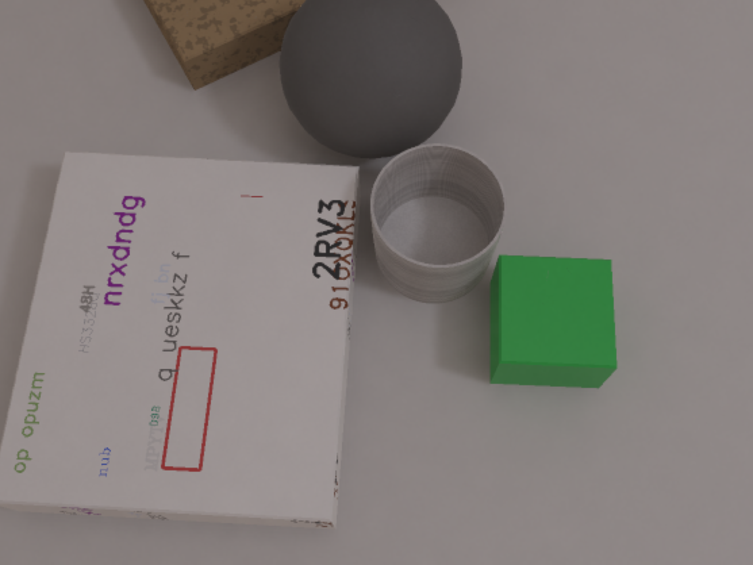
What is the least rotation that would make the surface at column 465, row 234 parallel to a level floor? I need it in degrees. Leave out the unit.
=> 0
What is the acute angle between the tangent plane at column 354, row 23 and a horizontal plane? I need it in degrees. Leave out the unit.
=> 10
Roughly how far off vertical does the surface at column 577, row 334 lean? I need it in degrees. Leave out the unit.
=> 90
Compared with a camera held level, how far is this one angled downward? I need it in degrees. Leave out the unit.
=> 70
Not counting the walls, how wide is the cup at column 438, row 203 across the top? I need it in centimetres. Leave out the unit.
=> 4
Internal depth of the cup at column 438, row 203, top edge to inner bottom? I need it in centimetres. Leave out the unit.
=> 4
